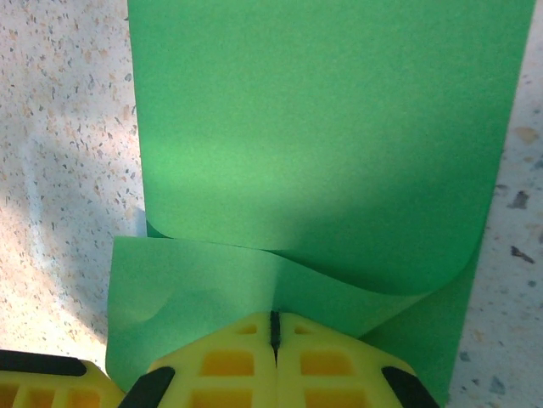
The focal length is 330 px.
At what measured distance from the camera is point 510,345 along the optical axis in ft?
0.211

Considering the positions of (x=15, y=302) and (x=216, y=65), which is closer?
(x=216, y=65)

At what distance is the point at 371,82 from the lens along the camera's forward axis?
68mm

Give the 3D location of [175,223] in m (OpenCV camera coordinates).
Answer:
(-0.032, 0.005, 0.109)

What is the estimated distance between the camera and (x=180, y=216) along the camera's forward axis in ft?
0.349

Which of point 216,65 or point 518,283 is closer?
point 518,283

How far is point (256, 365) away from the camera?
64mm

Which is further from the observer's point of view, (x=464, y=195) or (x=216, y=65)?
(x=216, y=65)

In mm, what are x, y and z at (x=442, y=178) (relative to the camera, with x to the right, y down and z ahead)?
(33, -6, 64)

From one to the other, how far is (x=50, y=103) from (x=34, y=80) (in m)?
0.014

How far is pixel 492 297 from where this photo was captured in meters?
0.064

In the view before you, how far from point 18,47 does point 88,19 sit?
0.053 meters

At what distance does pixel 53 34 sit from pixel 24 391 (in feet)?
0.403

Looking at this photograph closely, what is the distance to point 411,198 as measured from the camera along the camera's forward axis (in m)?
0.068

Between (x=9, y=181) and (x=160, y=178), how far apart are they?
0.121 meters

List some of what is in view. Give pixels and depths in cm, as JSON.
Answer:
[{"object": "paper", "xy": [322, 127], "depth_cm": 7.5}]

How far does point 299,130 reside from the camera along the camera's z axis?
0.079m

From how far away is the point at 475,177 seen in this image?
62mm
